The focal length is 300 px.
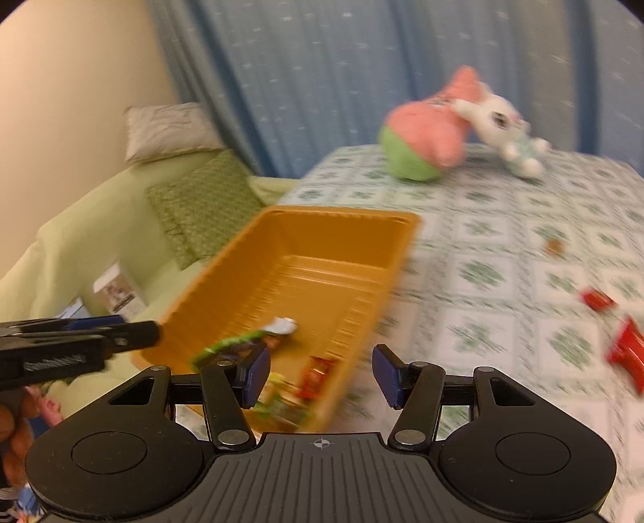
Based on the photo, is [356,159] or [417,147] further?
[356,159]

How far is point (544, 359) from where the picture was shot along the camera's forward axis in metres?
0.210

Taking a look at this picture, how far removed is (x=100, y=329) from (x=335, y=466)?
174 mm

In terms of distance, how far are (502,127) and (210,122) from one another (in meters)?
1.242

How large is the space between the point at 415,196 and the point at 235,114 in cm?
107.6

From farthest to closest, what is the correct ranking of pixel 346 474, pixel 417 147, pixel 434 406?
1. pixel 417 147
2. pixel 434 406
3. pixel 346 474

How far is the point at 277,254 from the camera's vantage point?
41.4 cm

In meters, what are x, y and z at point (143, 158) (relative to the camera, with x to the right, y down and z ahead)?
(-0.739, -0.500, 1.026)

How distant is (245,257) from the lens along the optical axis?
0.373 m

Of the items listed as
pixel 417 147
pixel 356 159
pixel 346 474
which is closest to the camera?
pixel 346 474

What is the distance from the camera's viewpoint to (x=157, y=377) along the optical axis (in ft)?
0.255

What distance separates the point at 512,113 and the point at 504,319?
0.378 meters

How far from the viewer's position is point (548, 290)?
26.0 cm

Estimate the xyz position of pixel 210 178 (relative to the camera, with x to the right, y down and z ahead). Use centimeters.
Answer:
(-44.7, -40.6, 112.1)

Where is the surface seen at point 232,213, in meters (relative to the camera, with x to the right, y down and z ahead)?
(-0.359, -0.264, 1.164)

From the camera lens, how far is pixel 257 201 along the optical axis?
124.5 cm

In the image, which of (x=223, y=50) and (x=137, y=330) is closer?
(x=137, y=330)

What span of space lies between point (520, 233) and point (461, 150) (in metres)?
0.154

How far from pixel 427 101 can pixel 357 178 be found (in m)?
0.206

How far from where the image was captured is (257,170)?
53.54 inches

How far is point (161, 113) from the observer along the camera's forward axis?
3.628ft

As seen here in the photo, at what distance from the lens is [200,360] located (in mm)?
270

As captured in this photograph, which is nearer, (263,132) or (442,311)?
(442,311)
